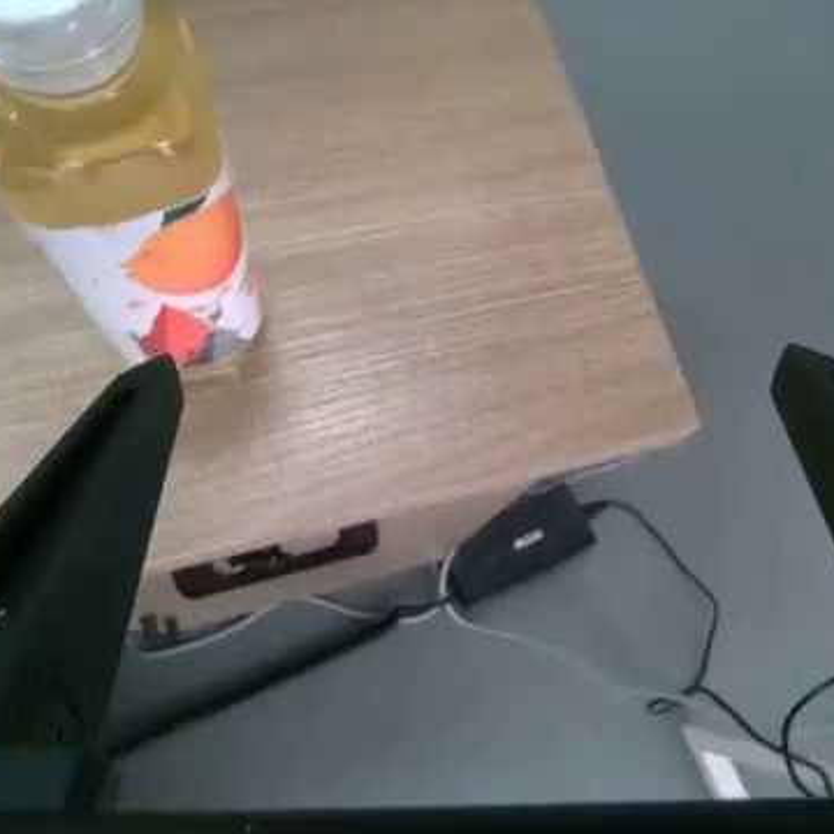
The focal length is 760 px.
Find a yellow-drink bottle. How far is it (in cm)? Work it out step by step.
Location: (105, 188)
Opposite edges: (4, 202), (223, 143)
Size in the image = sqrt((223 - 4)^2 + (202 - 143)^2) = 227 px
Real size: about 5.8 cm
Depth = focal length * real size / size in the image = 760 * 5.8 / 227 = 19.4 cm
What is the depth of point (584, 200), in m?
0.380
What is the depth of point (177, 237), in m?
0.215
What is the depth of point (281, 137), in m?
0.367
